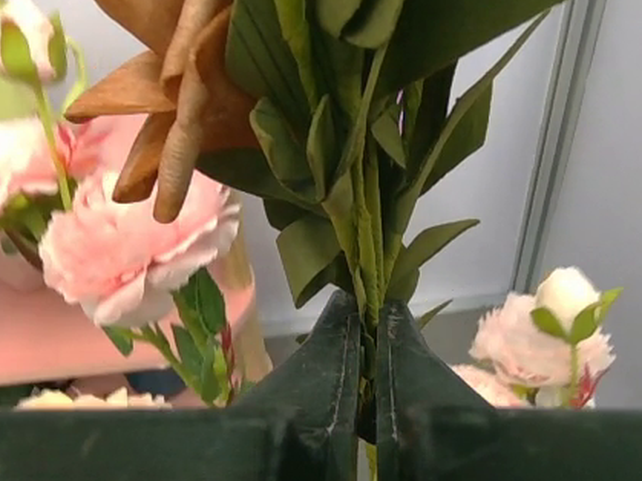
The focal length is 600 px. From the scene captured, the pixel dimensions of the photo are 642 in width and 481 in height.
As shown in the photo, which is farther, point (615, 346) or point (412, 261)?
point (615, 346)

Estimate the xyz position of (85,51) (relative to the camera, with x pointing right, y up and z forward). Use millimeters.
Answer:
(-235, 190, 623)

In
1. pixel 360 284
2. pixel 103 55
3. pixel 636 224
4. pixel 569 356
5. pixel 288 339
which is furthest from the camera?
pixel 288 339

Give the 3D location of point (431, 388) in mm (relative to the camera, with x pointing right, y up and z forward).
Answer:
(16, -21, 86)

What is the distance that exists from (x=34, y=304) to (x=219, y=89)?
0.617 metres

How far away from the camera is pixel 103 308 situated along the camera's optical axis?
228 millimetres

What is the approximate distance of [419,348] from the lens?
0.104 metres

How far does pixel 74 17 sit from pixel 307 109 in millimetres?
589

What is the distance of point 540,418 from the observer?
0.107ft

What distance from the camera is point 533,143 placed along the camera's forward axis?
29.19 inches

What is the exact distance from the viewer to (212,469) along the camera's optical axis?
3.3 cm

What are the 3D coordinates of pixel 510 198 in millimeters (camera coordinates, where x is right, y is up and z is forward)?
(258, 57, 795)

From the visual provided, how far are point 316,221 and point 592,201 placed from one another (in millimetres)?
625

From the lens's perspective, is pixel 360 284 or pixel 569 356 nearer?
pixel 360 284

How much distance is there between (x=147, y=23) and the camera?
9.5 centimetres

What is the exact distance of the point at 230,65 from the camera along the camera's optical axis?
9.3 centimetres

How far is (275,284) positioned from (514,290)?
1.189ft

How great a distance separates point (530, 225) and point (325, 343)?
75.3cm

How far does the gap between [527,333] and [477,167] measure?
0.521m

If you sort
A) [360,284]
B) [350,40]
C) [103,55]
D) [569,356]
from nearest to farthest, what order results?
[350,40], [360,284], [569,356], [103,55]

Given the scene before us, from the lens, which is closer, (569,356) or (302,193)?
(302,193)

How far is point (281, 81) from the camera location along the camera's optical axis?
0.095 metres

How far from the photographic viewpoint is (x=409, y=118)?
0.111 meters
